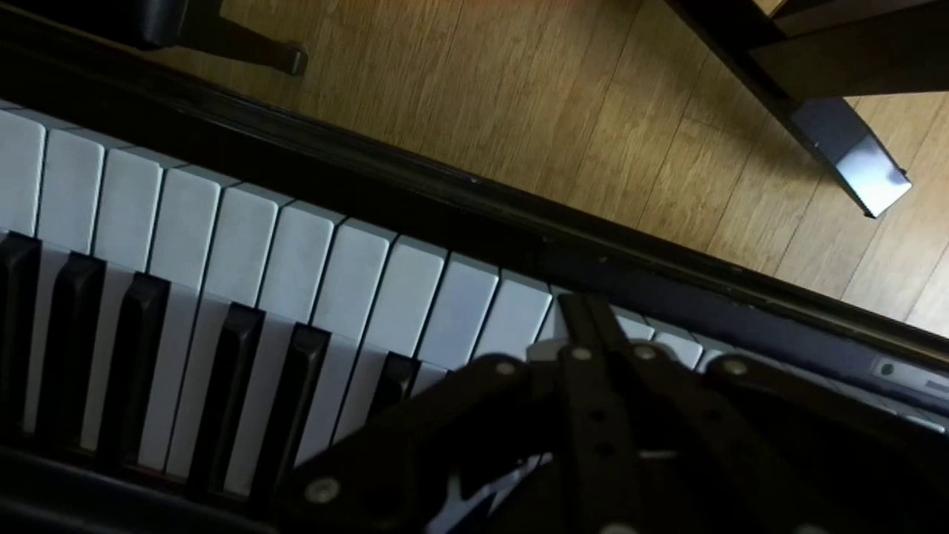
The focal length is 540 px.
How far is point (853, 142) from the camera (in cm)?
80.8
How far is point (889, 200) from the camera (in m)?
0.833
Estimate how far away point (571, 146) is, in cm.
94.0
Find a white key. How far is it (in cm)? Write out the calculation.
Location: (417, 260)
Endpoints: (365, 337), (413, 352)
Apparent span = sqrt((413 - 365)^2 + (352 - 337)^2) = 50 px
Physical span ≈ 2.2 cm
Distance = focal length * physical span / apparent span = 540 * 2.2 / 50 = 23.8 cm
